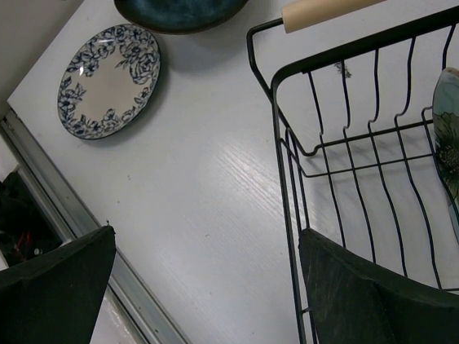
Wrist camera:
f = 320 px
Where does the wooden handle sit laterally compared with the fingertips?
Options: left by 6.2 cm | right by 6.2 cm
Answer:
right by 6.2 cm
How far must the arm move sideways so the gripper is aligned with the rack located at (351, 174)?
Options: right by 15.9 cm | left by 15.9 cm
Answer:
right by 15.9 cm
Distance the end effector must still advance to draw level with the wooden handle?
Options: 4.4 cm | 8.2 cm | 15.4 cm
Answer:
15.4 cm
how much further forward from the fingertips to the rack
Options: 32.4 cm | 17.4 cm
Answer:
17.4 cm
